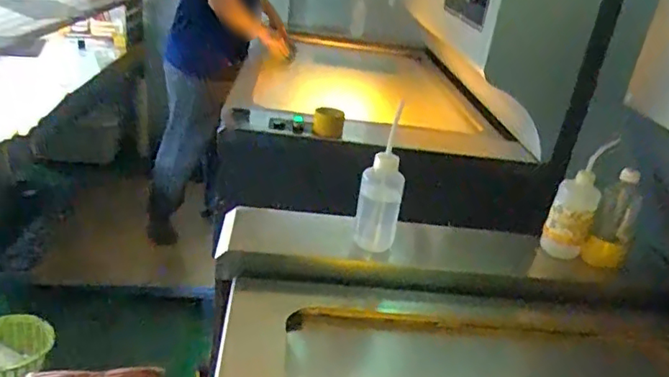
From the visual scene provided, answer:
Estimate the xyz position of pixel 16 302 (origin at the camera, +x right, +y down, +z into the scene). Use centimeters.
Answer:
(-104.8, 37.5, 189.5)

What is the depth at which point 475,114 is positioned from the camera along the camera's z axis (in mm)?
2228

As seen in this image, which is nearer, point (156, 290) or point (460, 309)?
point (460, 309)

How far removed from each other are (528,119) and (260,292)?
1223 mm

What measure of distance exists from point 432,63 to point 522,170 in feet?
3.346

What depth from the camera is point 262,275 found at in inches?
39.41

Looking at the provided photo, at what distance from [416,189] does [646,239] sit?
1.846 feet

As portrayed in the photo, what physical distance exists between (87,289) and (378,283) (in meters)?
1.431

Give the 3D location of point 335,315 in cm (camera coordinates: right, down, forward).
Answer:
(0.2, 21.0, 95.2)

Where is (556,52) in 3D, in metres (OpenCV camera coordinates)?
(0.675, -0.412, 1.750)

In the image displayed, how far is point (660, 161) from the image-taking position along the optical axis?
105.4 cm

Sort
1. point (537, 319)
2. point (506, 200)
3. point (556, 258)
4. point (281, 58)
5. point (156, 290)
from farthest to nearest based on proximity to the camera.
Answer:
point (281, 58) > point (156, 290) > point (506, 200) > point (556, 258) > point (537, 319)

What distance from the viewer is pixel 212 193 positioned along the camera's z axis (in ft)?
7.047

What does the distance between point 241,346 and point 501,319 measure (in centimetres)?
44.8

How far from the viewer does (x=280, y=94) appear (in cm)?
270.7

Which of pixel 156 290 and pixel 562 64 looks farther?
pixel 156 290

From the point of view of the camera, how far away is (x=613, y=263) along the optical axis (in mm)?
1118

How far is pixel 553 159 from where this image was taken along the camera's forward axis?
5.309ft

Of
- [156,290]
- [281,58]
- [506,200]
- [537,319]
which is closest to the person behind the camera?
[537,319]

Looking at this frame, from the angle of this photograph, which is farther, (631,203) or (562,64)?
(562,64)

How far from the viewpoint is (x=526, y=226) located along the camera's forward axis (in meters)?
1.680

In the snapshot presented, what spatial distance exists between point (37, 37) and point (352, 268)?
1340 mm

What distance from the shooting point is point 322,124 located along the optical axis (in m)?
1.558
